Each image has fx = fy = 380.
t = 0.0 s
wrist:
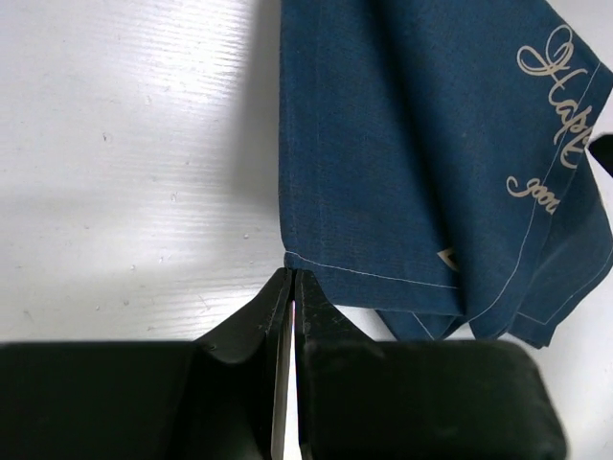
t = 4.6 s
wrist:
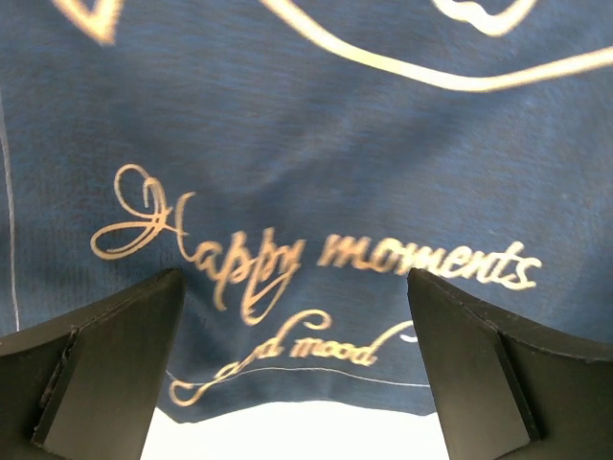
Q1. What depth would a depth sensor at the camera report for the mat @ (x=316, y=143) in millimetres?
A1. 129

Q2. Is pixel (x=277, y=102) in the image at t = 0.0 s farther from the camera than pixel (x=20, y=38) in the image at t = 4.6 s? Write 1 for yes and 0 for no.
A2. 1

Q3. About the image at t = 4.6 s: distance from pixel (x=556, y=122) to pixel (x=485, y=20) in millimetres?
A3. 47

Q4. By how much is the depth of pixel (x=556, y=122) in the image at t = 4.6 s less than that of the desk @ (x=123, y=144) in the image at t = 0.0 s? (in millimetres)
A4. 40

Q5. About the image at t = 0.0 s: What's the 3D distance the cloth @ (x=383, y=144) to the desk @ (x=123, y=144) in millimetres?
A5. 129

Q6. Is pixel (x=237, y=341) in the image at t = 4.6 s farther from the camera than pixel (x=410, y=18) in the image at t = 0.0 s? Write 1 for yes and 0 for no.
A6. 0

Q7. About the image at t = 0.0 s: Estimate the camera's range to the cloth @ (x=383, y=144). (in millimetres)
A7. 197

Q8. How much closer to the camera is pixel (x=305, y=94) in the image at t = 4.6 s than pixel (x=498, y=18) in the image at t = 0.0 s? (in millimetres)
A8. 72

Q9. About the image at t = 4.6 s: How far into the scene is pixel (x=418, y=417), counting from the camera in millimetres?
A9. 184

